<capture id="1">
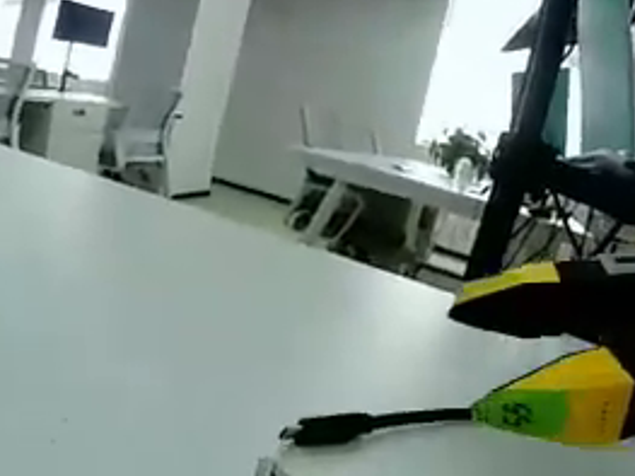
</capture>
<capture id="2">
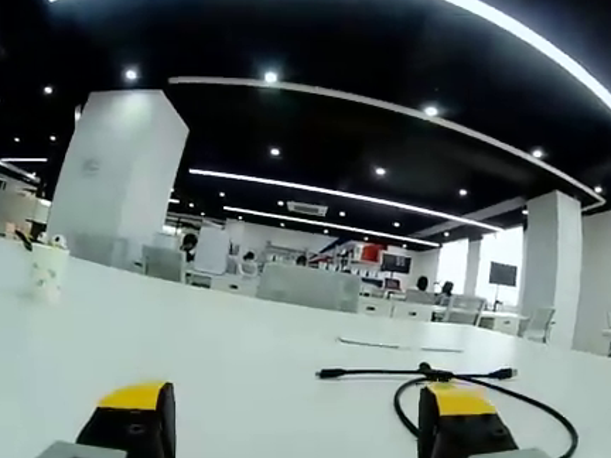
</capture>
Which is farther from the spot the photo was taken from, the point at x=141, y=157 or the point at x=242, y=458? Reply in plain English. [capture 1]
The point at x=141, y=157 is farther.
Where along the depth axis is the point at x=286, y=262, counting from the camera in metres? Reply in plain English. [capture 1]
Maybe 0.39 meters.
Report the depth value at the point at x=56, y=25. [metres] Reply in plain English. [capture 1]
It's 3.53 meters away.
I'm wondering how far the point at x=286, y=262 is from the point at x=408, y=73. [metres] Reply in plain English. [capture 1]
roughly 4.44 meters
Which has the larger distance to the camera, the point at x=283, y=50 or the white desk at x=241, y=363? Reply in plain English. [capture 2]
Looks like the point at x=283, y=50.
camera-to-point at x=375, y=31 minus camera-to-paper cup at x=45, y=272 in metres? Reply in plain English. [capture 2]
The point at x=375, y=31 is farther by 1.80 meters.
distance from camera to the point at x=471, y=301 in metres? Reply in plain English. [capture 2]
Estimated at 2.49 meters.
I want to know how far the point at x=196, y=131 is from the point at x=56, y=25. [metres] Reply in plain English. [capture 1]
Roughly 1.53 meters.
